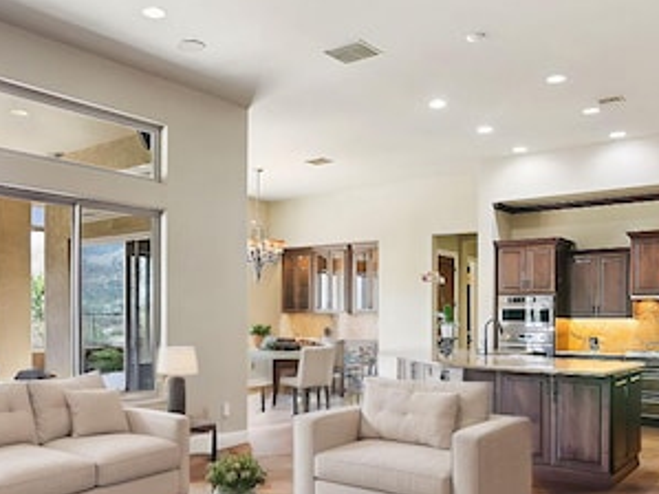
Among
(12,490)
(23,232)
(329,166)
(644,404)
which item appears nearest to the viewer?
(12,490)

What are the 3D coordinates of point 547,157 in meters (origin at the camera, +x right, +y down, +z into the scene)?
(2.80, -1.12, 9.24)

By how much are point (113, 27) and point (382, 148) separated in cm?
448

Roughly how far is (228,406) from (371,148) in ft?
13.3

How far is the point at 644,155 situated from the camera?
28.0 ft

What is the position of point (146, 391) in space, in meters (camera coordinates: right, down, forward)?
(-1.69, 1.33, 6.00)

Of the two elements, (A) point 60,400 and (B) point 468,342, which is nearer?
(A) point 60,400

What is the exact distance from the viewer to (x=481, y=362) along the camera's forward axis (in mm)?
5928

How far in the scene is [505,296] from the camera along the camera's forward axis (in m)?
9.35

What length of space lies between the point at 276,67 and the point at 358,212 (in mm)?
5907

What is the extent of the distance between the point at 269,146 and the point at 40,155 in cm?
384

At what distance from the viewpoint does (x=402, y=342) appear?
1099 cm

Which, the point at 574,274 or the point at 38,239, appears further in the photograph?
the point at 574,274

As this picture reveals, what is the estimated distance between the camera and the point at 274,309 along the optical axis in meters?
12.5

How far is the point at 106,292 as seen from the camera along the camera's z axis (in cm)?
593

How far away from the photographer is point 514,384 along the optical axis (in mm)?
5601

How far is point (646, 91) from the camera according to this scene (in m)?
6.89

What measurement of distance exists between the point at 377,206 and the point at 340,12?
21.9ft

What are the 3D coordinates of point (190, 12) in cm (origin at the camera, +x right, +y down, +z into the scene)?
(-100, -165, 494)

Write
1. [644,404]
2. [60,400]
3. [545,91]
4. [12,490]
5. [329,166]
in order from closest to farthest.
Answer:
[12,490]
[60,400]
[545,91]
[644,404]
[329,166]

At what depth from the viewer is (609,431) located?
5.13 m

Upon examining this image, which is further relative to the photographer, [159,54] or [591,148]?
[591,148]

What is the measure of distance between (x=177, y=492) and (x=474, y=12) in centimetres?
392
